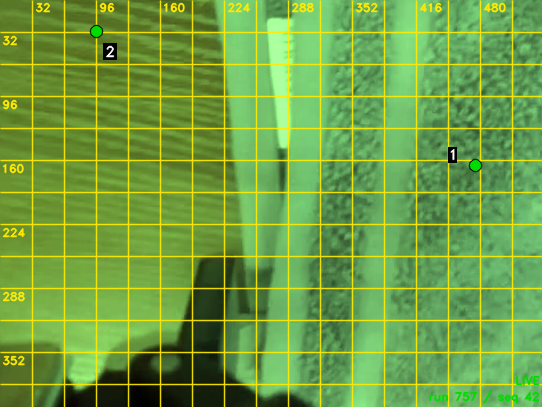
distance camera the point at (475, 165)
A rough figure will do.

25 cm

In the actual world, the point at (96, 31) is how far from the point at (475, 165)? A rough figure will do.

13 cm

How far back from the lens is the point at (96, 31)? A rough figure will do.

24 cm

